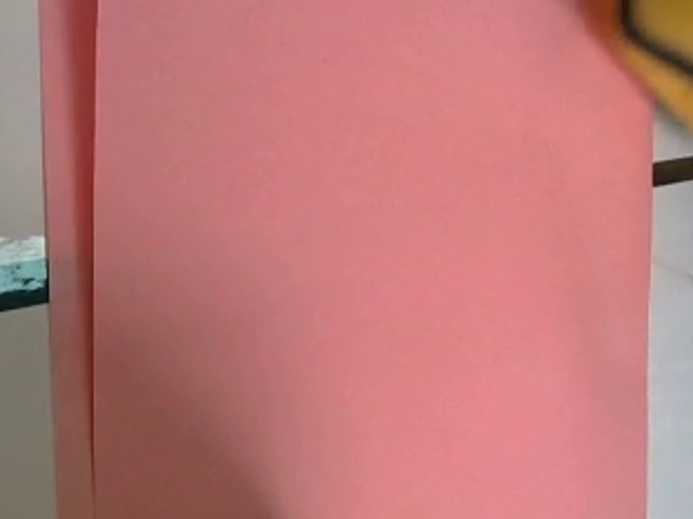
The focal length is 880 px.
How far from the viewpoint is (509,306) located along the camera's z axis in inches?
4.76

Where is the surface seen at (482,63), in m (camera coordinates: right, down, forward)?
(0.017, -0.025, 0.116)

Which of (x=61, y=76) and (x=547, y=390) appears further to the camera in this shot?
(x=547, y=390)

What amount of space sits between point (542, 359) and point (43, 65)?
8.0 centimetres

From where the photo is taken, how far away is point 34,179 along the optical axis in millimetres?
76

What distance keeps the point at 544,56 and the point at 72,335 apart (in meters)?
0.08

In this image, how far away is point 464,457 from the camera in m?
0.12

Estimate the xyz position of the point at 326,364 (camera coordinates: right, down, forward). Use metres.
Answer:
(-0.002, 0.012, 0.099)

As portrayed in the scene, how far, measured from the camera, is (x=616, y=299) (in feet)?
0.46

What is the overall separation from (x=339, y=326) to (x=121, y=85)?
1.44 inches

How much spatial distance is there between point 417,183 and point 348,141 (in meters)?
0.01

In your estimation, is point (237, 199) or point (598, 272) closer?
point (237, 199)

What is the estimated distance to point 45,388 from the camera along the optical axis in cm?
7.7

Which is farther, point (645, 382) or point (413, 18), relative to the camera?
point (645, 382)

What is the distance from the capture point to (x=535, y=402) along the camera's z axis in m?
0.13

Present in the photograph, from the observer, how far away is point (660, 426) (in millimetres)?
149

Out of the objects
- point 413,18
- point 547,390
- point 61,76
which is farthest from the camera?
point 547,390

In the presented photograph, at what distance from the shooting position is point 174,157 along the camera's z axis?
85 mm

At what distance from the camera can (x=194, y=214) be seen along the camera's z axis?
87mm

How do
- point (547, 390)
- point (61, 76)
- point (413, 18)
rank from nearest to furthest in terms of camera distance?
point (61, 76), point (413, 18), point (547, 390)

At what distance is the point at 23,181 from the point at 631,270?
99mm

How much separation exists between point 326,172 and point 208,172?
0.051 feet

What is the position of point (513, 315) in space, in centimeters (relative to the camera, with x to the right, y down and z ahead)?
(2.3, 0.8, 12.2)
